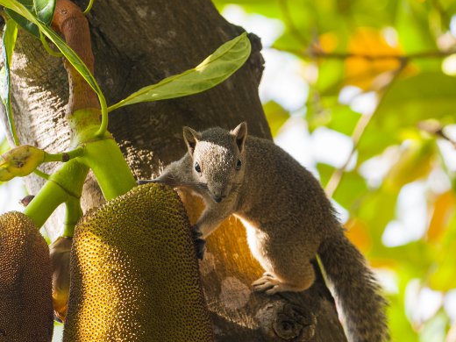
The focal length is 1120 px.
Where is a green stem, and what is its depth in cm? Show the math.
Location: (57, 191)
Opposite edges: (31, 218), (84, 164)
Span in the image = sqrt((84 - 31)**2 + (218 - 164)**2) = 76 px
True span ~ 7.0 cm
Distance from the camera = focal length * true span / span in the image = 1120 * 7.0 / 76 = 103.2 cm
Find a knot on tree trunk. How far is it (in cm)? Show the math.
Location: (288, 321)
Opposite edges: (257, 315), (315, 327)
Span in the image = sqrt((315 - 257)**2 + (327 - 315)**2) = 59 px
True span ~ 5.6 cm
Distance from the camera = focal length * true span / span in the image = 1120 * 5.6 / 59 = 106.3 cm
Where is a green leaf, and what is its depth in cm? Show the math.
Location: (195, 74)
Opposite edges: (108, 110), (250, 48)
Span in the image = sqrt((250 - 108)**2 + (110 - 48)**2) = 155 px
True span ~ 14.0 cm
Distance from the camera = focal length * true span / span in the image = 1120 * 14.0 / 155 = 101.2 cm
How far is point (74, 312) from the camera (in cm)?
94.5
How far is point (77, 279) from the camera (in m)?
0.952
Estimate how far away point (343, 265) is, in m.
1.457
